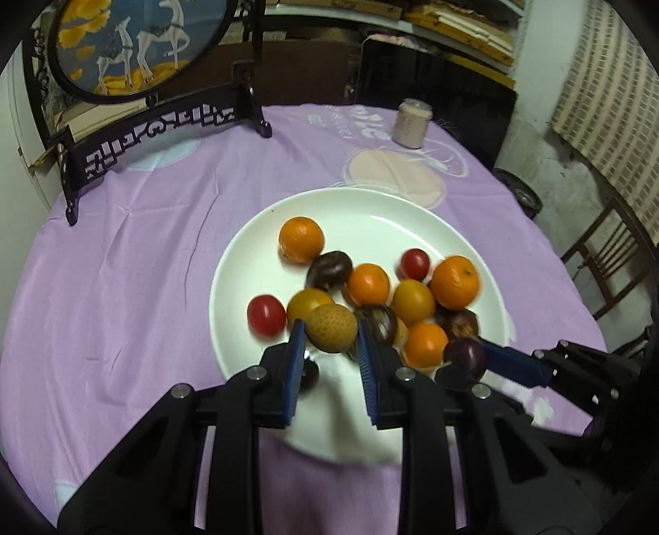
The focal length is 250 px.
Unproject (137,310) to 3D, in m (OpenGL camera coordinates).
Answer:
(-0.175, -0.046, -0.179)

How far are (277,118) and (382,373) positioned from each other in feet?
1.681

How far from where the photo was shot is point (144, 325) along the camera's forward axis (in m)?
0.172

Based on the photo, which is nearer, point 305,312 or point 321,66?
point 305,312

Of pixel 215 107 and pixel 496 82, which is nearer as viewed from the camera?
pixel 215 107

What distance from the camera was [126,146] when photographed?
11.52 inches

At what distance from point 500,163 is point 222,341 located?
177.9 cm

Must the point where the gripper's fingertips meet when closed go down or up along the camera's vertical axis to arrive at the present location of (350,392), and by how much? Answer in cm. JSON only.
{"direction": "down", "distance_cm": 6.2}

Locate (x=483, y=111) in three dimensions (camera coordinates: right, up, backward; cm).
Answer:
(84.3, 81.9, -101.8)

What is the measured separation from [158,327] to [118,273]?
0.091 m

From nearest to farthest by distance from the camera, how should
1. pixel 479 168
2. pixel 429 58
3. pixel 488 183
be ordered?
pixel 488 183, pixel 479 168, pixel 429 58

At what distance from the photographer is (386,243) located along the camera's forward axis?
260 millimetres

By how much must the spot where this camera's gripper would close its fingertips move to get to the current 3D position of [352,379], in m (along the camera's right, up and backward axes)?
(0.018, -0.054, -0.044)

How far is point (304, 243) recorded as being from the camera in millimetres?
205

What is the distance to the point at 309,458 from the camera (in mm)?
138

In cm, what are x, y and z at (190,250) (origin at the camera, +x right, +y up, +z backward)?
(-13.9, 1.1, -22.7)

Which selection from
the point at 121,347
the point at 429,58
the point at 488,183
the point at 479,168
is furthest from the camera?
the point at 429,58

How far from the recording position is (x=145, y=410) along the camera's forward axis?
0.428 feet

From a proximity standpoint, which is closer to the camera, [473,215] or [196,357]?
[196,357]

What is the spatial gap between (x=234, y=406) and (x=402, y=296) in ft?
0.515

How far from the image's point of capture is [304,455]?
138 mm

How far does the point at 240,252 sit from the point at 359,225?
127 millimetres

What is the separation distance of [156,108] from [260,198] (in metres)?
0.262

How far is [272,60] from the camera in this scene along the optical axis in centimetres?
77.6

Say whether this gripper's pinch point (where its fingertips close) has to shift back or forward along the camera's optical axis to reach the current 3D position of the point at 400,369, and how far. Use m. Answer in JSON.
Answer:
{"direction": "back", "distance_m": 0.051}

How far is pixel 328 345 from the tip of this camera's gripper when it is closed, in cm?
1.2

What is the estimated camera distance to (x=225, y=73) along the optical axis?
56.2 centimetres
